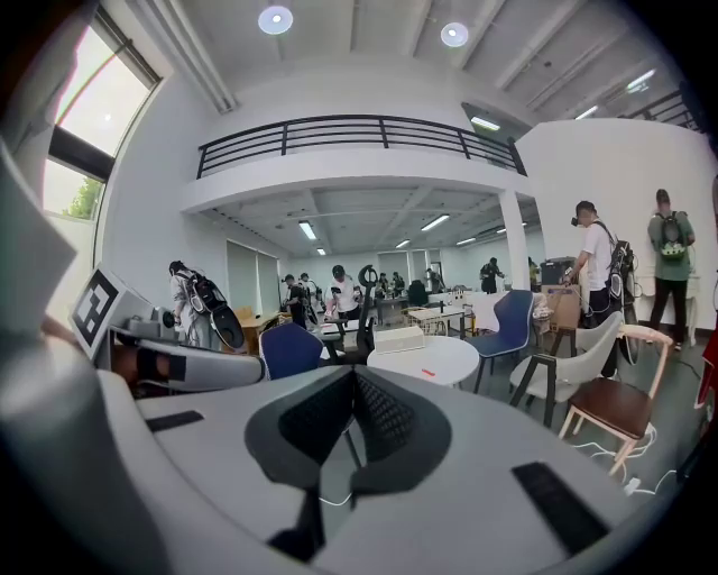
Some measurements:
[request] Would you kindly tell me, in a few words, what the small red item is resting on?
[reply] The round white table
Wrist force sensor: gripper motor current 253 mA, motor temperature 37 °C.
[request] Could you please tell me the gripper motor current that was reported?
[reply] The reported gripper motor current is 253 mA.
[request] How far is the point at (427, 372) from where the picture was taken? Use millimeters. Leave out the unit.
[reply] 557
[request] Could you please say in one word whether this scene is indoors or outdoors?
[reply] Indoors
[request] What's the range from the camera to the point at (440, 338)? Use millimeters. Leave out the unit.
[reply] 839
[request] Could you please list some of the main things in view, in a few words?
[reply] Chairs, tables, people, a railing, ceiling lights
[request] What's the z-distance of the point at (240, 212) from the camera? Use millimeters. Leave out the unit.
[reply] 2872
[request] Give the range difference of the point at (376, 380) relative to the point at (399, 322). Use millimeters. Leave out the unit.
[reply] -4194
